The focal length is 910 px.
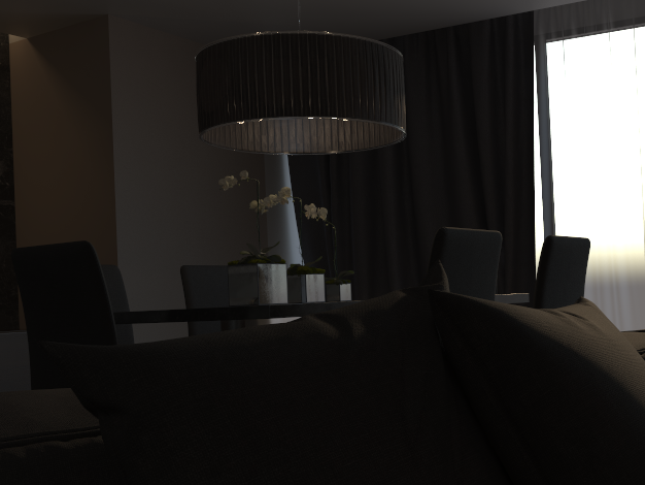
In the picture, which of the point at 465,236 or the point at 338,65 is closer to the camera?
the point at 465,236

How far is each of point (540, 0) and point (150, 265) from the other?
2.84 metres

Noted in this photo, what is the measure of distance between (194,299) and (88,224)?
165 centimetres

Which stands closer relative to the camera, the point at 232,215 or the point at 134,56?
the point at 134,56

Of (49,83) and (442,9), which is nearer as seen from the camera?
(442,9)

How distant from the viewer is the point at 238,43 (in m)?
3.36

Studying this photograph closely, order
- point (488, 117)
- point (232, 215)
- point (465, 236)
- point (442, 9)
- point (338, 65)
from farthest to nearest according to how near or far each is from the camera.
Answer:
point (232, 215)
point (488, 117)
point (442, 9)
point (338, 65)
point (465, 236)

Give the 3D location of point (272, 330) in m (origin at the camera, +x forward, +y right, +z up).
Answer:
(0.88, -0.05, -0.08)

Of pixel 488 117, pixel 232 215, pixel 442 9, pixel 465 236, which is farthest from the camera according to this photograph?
pixel 232 215

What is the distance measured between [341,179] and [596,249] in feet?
6.33

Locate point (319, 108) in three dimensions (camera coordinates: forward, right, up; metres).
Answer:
(3.29, 0.00, 0.47)

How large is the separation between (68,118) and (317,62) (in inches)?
118

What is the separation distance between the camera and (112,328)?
272 centimetres

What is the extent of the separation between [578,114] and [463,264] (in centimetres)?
343

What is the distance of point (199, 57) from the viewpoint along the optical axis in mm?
3548

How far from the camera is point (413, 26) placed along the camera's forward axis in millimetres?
5854

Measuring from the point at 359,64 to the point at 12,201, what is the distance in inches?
140

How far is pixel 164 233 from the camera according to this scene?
5.88 meters

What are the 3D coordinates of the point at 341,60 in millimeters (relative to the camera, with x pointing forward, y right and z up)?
(3315, 72, 650)

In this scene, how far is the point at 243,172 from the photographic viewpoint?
3.49m

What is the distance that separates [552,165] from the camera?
19.3 ft

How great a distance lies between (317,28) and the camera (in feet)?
19.4

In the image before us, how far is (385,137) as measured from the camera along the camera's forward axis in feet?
12.3
